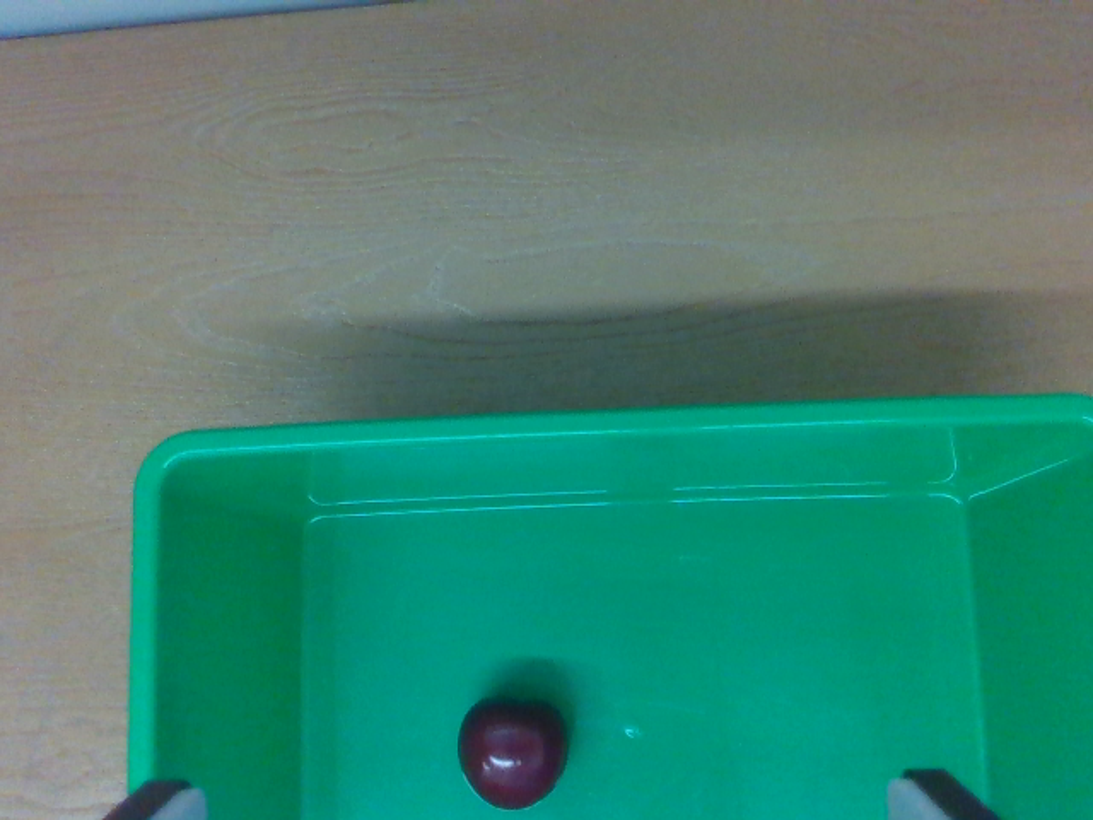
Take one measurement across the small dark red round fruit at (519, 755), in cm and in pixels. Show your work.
Real span ≈ 4.8 cm
Edges: (458, 755), (566, 755)
Span in the image = 566 - 458 = 108 px
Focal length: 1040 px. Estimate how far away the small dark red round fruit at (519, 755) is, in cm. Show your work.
Distance = focal length · real span / span in the image = 1040 · 4.8 / 108 = 46.2 cm
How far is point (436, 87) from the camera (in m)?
0.556
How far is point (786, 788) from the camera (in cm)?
49.3
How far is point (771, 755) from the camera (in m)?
0.496
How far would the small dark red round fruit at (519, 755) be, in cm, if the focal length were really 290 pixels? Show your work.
Distance = focal length · real span / span in the image = 290 · 4.8 / 108 = 12.9 cm
